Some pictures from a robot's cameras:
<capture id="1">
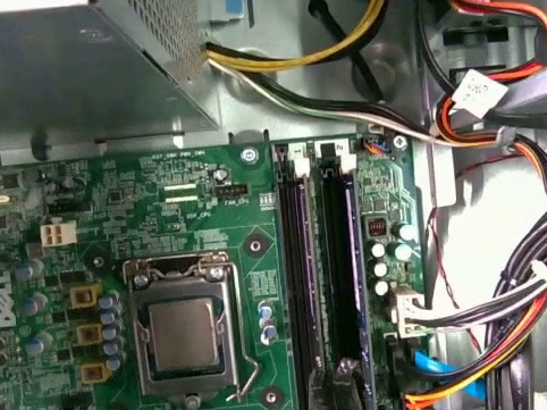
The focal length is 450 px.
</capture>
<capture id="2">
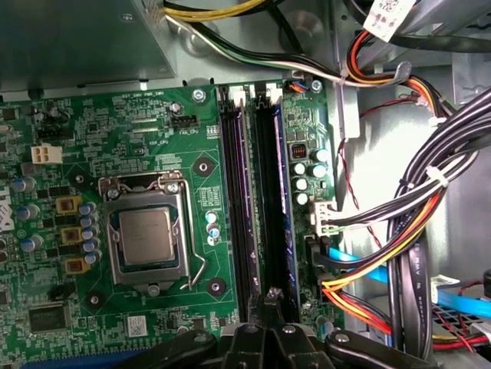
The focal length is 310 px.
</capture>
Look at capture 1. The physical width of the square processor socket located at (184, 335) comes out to 3.0 cm.
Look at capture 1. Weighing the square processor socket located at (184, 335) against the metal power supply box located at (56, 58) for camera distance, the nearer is the metal power supply box.
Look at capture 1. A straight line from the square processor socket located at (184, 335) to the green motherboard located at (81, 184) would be 8.6 cm long.
